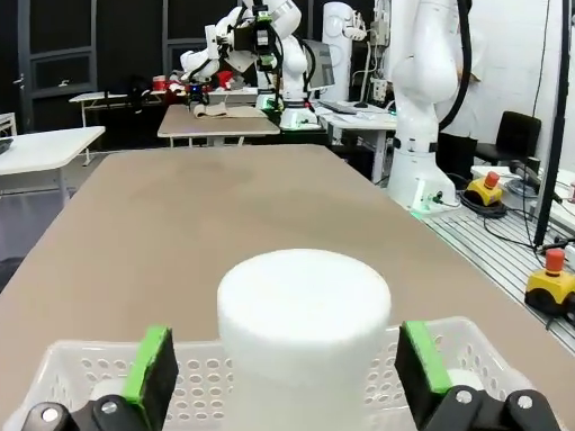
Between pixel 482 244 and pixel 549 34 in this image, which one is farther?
pixel 549 34

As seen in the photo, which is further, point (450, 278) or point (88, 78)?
point (88, 78)

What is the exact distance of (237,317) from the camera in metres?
0.104

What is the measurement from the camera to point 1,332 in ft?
1.062

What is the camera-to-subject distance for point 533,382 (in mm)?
291

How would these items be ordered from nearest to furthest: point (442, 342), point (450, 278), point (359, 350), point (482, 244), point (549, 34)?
point (359, 350), point (442, 342), point (450, 278), point (482, 244), point (549, 34)

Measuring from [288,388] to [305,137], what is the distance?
201.6 centimetres

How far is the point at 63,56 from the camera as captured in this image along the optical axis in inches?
157.40

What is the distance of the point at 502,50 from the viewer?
116.44 inches

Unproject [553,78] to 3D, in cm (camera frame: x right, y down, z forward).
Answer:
(195.8, -101.8, 243.9)

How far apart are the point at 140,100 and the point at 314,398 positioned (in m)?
4.408

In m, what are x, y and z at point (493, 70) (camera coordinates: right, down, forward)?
(1.813, -1.283, 3.120)

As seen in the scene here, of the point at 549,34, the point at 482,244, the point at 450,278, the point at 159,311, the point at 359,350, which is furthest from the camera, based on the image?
the point at 549,34

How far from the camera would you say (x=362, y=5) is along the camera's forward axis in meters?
4.783

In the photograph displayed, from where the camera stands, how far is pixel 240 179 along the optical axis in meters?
0.813

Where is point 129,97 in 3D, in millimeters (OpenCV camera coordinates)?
(-1662, -1250, 3965)

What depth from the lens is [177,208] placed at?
65.2 cm

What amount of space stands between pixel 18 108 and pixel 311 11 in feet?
12.448

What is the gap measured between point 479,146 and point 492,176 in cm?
220.7

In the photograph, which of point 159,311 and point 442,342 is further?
point 159,311

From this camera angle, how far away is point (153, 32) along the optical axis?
4202 mm

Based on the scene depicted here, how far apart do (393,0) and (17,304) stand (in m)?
5.292

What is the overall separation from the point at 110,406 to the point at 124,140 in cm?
489.3
